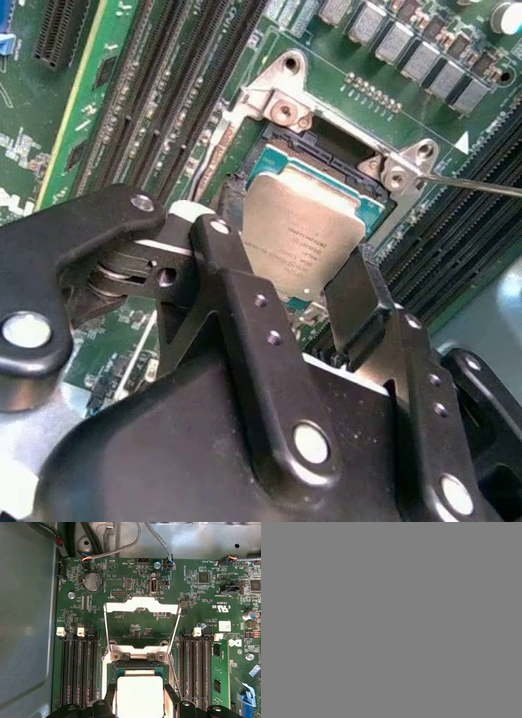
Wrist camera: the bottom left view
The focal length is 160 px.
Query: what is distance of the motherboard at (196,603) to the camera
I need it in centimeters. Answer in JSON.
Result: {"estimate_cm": 17.7}
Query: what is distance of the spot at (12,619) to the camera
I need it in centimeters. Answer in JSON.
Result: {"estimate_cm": 11.5}
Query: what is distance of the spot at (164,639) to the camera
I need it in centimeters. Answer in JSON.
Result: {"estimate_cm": 17.4}
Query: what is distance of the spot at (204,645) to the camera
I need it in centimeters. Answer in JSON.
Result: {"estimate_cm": 16.8}
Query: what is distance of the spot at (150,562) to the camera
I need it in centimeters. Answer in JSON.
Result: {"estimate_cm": 18.0}
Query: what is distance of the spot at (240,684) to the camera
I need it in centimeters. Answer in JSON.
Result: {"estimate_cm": 17.0}
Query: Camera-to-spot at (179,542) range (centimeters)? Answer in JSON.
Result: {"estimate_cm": 19.7}
